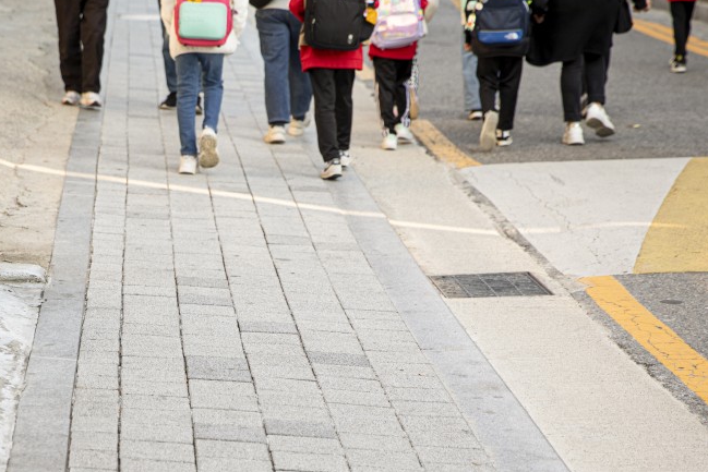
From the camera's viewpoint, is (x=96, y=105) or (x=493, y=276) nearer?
(x=493, y=276)

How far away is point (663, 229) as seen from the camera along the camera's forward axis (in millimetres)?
15069

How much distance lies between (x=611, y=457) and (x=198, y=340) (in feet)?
7.21

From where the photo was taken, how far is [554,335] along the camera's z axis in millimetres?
11692

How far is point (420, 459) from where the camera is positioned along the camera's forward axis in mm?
8644

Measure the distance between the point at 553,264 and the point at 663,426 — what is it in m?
4.41

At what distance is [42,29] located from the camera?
94.2ft

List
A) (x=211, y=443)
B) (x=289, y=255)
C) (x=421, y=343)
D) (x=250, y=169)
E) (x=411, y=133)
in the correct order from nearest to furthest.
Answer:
1. (x=211, y=443)
2. (x=421, y=343)
3. (x=289, y=255)
4. (x=250, y=169)
5. (x=411, y=133)

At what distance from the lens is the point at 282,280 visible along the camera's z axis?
1245 cm

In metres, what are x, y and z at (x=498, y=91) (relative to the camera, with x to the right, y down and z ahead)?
(1.07, -1.08, 19.71)

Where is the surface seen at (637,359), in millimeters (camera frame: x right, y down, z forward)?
(1199, 521, 11172)

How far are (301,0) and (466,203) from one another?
1723 mm

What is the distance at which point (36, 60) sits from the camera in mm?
24819

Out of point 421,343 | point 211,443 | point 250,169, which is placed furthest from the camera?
point 250,169

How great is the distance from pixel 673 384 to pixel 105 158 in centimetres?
727

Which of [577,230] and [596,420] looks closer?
[596,420]

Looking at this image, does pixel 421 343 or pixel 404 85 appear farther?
pixel 404 85

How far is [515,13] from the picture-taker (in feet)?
60.1

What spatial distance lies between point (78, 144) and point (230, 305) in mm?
6627

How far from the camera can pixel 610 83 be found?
25.2 meters

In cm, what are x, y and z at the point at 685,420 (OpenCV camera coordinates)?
(122, 68, 976)

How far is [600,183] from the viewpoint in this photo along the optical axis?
17.3 meters

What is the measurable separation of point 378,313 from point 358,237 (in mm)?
2699
